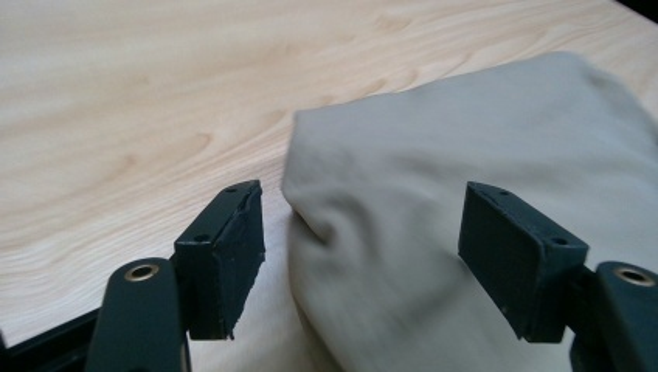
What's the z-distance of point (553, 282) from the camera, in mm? 67
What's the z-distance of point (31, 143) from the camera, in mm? 181
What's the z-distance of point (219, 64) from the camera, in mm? 239
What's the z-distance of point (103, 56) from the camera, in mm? 228
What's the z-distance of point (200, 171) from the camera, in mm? 185
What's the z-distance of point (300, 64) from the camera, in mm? 252
